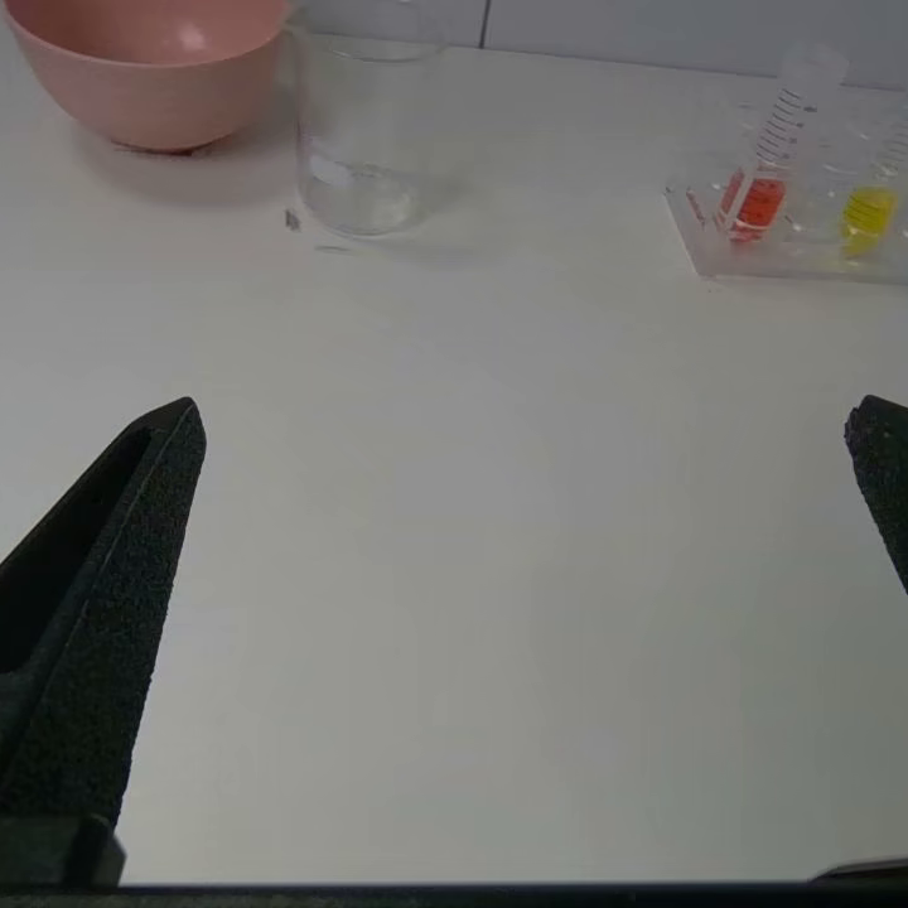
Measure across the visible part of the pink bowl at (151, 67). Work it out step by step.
Real size ≈ 12.1 cm
Opposite edges: (37, 75), (273, 75)
Apparent size = 273 - 37 = 236 px
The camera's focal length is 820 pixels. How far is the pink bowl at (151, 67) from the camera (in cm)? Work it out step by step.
Distance from the camera = focal length × real size / apparent size = 820 × 12.1 / 236 = 42.0 cm
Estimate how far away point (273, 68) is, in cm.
44.3
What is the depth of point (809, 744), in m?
0.308
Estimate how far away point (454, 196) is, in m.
0.480
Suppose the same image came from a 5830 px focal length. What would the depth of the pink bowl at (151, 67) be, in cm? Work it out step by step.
Distance from the camera = focal length × real size / apparent size = 5830 × 12.1 / 236 = 298.9 cm
